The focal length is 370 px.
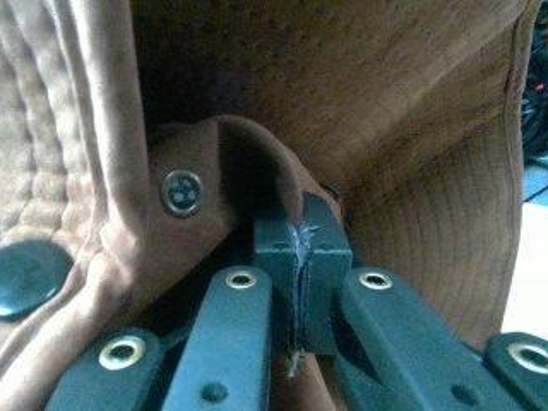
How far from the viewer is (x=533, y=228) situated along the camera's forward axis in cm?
48.8

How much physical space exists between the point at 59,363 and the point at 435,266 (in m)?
0.170

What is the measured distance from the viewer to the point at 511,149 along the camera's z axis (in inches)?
6.62

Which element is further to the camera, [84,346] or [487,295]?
[487,295]

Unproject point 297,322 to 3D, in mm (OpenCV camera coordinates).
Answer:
(5, 27, 86)

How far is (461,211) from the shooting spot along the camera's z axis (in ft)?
0.583

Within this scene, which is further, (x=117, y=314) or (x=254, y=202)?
(x=254, y=202)

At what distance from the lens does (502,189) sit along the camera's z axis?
174 mm

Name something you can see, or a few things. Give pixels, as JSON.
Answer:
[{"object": "dark snap button", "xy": [16, 276]}]

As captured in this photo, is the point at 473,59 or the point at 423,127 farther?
the point at 423,127

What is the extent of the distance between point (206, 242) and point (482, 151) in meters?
0.137

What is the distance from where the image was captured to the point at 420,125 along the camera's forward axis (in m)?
0.162

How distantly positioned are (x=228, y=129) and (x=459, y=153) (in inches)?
4.74

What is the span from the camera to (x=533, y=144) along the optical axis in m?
1.838

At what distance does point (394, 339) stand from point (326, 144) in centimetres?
10.2

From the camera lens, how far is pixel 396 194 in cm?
18.0

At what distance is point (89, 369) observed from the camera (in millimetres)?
56

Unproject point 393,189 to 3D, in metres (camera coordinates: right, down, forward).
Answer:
(0.055, -0.008, 0.179)
